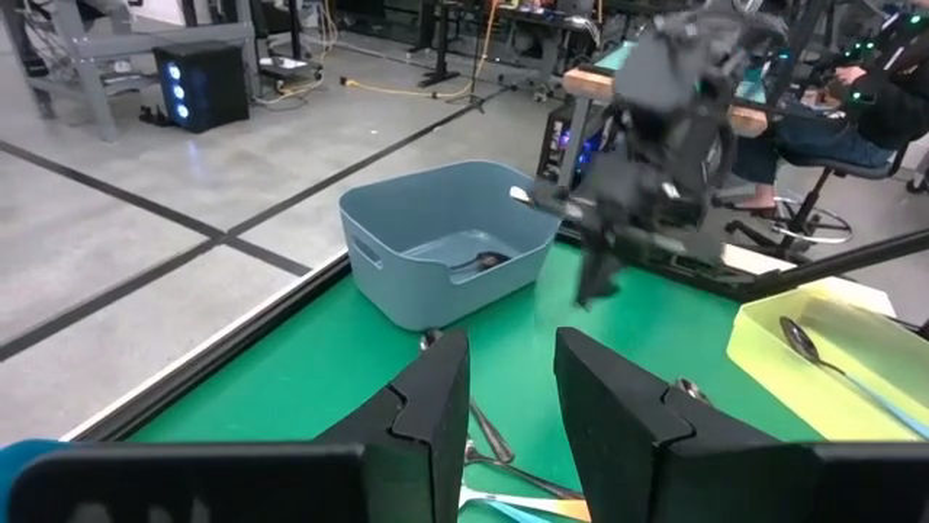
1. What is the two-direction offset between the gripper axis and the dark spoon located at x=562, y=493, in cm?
6.9 cm to the right, 26.5 cm down
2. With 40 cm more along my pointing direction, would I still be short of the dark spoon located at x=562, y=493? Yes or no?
No
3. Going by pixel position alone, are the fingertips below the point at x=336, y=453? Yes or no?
No
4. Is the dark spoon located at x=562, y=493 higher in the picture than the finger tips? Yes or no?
No
